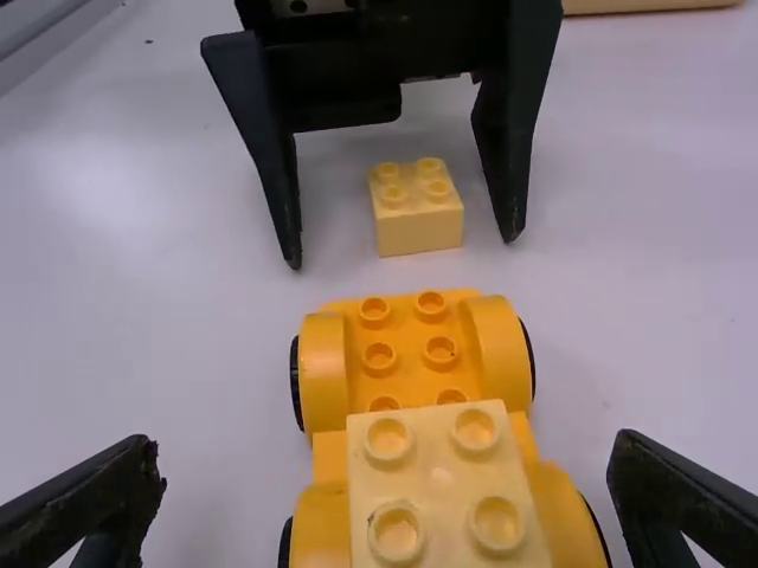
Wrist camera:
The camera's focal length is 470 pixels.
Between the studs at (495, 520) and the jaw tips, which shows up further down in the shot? the studs at (495, 520)
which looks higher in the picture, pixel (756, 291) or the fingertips pixel (756, 291)
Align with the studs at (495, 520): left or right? right
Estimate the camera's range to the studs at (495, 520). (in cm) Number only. 7.6
